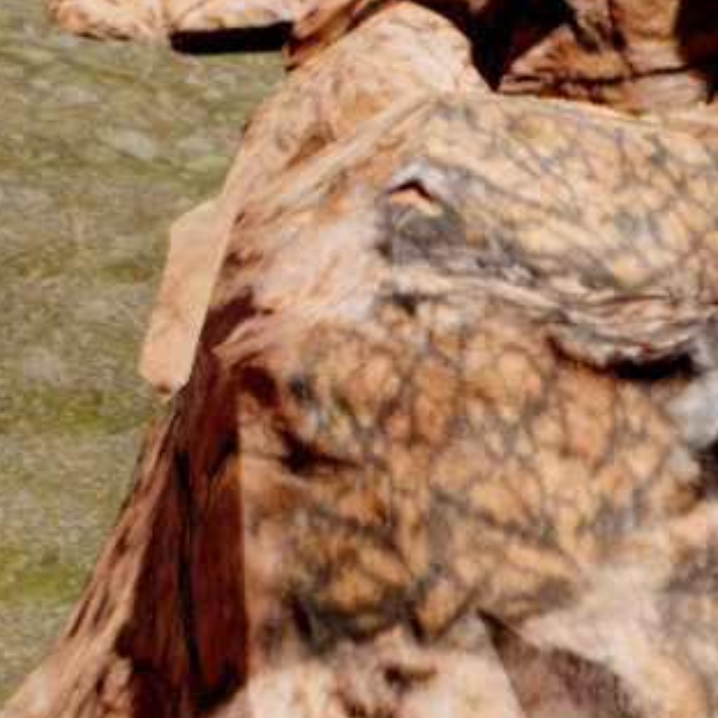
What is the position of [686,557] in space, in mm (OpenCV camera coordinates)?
(1607, 973, 3321)

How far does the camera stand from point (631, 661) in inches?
118

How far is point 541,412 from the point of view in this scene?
3929 millimetres

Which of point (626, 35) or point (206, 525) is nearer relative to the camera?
point (206, 525)

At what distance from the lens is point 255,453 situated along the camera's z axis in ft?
15.3

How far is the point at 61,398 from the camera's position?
1256 centimetres

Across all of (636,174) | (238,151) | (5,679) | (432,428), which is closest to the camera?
(432,428)

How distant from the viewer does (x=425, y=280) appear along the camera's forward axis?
181 inches

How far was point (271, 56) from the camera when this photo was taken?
2055 cm

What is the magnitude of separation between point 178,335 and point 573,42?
9.10m

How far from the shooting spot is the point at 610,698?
289 centimetres

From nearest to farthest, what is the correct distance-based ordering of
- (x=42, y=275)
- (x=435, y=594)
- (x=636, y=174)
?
1. (x=435, y=594)
2. (x=636, y=174)
3. (x=42, y=275)

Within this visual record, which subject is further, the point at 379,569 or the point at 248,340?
the point at 248,340

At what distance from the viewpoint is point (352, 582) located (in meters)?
4.04

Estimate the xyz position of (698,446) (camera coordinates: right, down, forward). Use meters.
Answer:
(1.75, 0.45, 3.53)

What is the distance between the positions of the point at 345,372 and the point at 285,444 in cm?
56

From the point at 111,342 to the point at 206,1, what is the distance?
11.8m

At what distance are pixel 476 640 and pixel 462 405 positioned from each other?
4.20 ft

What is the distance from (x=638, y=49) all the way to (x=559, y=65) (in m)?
1.53

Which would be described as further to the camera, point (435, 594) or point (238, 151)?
point (238, 151)

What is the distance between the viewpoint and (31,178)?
15608 mm

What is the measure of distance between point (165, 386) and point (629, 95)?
9996 millimetres

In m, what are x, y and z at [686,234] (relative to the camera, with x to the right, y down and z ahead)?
(2.65, -1.01, 5.74)
